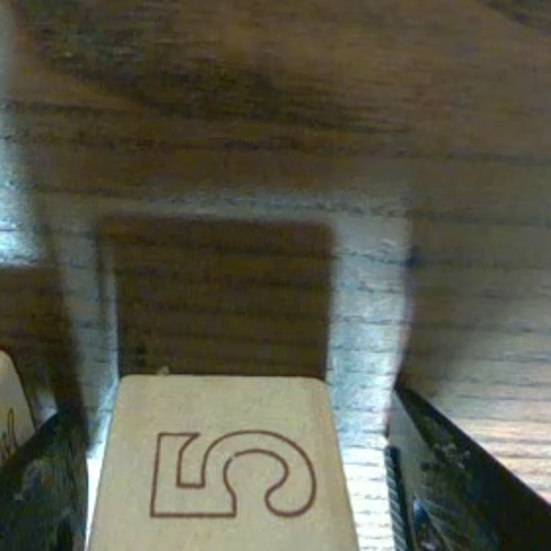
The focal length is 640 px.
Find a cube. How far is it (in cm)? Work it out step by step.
Pixel: (220, 497)
Endpoints: (100, 477), (344, 477)
Size in pixels = 344 − 100 = 244 px
Real size ≈ 2.9 cm
Distance from the camera = focal length × real size ÷ size in pixels = 640 × 2.9 ÷ 244 = 7.6 cm
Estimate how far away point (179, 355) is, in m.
0.090
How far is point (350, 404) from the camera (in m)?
0.095
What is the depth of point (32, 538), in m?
0.070
